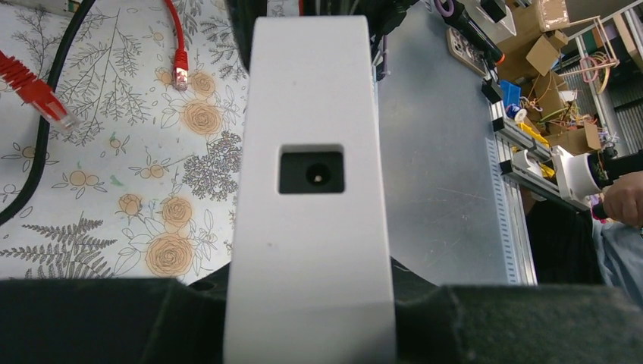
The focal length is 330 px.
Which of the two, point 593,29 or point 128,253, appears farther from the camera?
point 593,29

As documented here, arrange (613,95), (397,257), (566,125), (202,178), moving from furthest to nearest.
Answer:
(613,95) > (566,125) > (397,257) > (202,178)

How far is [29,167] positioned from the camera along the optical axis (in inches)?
9.97

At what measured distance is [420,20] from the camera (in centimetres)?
70.1

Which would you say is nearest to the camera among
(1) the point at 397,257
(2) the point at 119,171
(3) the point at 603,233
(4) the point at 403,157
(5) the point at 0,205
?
(5) the point at 0,205

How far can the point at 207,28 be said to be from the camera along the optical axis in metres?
0.383

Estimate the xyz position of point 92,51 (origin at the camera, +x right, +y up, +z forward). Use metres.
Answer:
(-0.217, 0.125, 0.303)

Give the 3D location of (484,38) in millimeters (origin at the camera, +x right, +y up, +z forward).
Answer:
(403, 367, 805)

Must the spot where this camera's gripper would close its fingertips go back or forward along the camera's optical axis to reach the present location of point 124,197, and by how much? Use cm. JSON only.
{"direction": "forward", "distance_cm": 13.6}

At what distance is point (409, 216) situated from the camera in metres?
0.498

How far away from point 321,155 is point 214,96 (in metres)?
0.345

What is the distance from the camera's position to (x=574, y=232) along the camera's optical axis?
0.934 metres

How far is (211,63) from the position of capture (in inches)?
14.72

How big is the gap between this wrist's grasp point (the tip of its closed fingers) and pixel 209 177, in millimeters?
220

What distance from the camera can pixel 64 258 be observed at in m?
0.250

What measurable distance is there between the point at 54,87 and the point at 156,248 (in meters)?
0.162

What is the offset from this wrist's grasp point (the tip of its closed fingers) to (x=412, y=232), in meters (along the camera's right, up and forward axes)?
(0.138, -0.052, 0.344)

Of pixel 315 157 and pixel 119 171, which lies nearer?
pixel 315 157

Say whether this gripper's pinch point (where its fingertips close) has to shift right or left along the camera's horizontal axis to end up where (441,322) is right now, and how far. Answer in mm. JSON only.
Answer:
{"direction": "right", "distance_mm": 16}

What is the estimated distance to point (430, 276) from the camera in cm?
48.9

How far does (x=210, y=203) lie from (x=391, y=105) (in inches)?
13.98

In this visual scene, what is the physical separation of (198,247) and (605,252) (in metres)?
1.079

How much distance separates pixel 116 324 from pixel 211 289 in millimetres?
41

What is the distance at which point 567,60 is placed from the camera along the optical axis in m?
3.340

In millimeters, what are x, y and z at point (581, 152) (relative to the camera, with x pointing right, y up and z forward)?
(2161, 279, 2691)

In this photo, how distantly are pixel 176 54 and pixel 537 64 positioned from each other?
10.607ft
